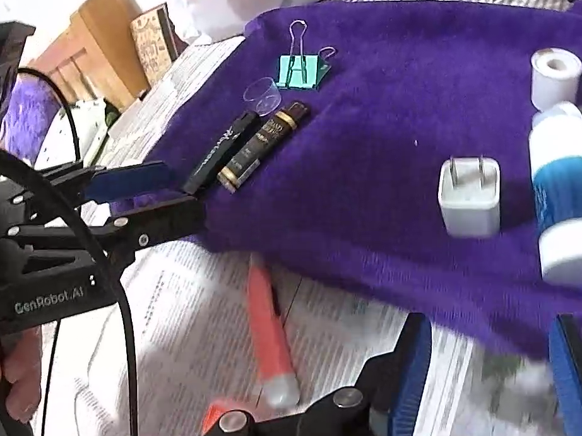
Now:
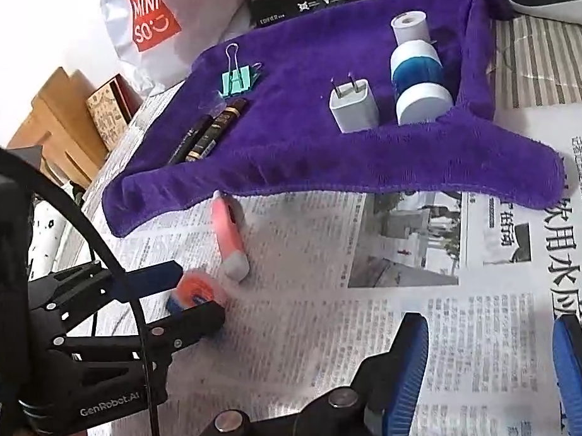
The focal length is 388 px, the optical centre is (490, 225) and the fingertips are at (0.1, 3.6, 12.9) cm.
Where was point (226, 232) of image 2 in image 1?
[269, 335]
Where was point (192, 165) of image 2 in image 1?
[224, 210]
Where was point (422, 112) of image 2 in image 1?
out of view
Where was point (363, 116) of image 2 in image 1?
[485, 222]
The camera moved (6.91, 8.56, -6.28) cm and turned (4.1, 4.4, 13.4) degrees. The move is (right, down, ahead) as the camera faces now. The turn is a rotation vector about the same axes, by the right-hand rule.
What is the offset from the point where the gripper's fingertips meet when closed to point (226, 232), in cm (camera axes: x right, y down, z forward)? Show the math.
Match in image 1: (269, 335)
Lens distortion: too large to triangulate
Depth by eye: about 21.1 cm
Right of the camera: about -17.3 cm
Down from the camera: about 0.4 cm
From the fingertips = (right, down, depth) - fingertips = (-17.3, 0.4, 21.1) - (0.1, 3.6, 12.9) = (-17.4, -3.2, 8.2) cm
Would closing now pinch that exact spot? no
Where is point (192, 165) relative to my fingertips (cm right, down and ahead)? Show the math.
Match in image 1: (224, 210)
Lens distortion: too large to triangulate
Depth by eye: about 21.8 cm
Right of the camera: about -21.7 cm
Down from the camera: about -4.4 cm
From the fingertips = (right, down, depth) - fingertips = (-21.7, -4.4, 21.8) - (0.1, 3.6, 12.9) = (-21.8, -8.0, 8.9) cm
Would closing now pinch that exact spot? no
